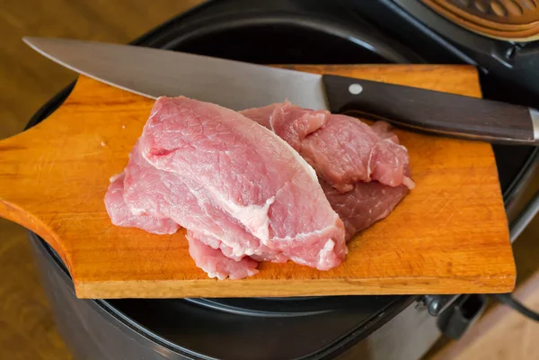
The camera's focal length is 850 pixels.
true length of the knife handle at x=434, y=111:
13 centimetres.
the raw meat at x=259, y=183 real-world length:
17 centimetres.
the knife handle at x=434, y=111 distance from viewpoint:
52 centimetres.
